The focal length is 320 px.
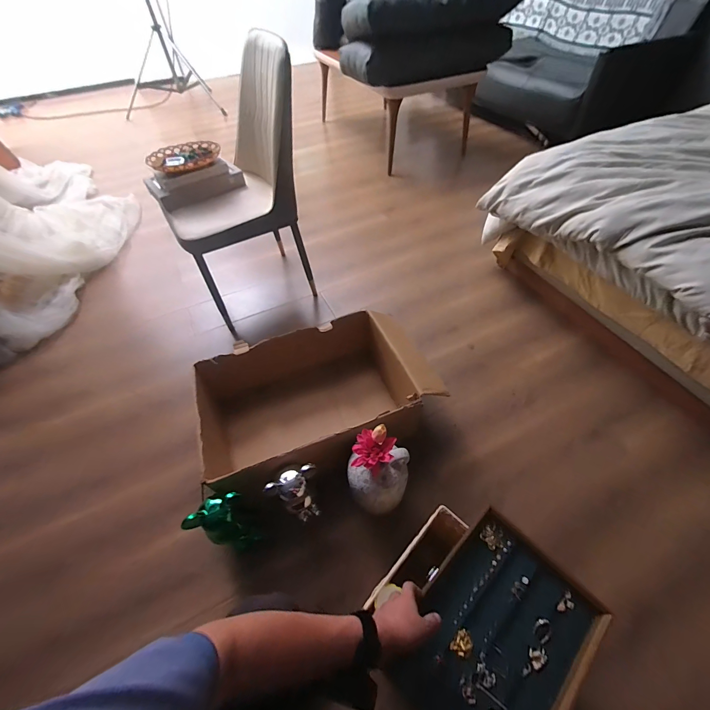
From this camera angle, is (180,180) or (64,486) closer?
(64,486)

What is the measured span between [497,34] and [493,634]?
9.009 ft

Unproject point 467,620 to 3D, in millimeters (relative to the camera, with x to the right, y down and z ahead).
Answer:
(199, 472, 571)

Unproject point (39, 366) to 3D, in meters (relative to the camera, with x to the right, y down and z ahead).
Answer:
(-1.217, 0.043, 1.242)

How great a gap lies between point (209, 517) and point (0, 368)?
3.849ft

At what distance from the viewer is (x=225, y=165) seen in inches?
47.36

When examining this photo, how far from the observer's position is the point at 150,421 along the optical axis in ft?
3.68

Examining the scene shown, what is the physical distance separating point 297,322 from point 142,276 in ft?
2.58

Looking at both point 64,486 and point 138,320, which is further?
point 138,320

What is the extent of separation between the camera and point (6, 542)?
90.5cm

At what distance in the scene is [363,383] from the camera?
45.47 inches

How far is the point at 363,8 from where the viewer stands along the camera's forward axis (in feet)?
5.28

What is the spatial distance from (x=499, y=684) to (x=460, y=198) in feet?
7.48

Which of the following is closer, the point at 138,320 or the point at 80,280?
the point at 138,320

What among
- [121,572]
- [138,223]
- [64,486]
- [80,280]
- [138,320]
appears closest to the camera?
[121,572]

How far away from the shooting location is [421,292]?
1.53 metres

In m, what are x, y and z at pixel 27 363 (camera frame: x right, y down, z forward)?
(-1.276, 0.033, 1.254)

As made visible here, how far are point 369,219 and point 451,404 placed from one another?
1.33 metres

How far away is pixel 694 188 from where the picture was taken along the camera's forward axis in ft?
3.12

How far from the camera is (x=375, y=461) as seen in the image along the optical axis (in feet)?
2.40

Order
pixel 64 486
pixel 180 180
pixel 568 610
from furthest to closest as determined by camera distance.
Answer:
pixel 180 180, pixel 64 486, pixel 568 610

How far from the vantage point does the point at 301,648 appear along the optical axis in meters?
0.37

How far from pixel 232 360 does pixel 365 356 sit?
0.45 m
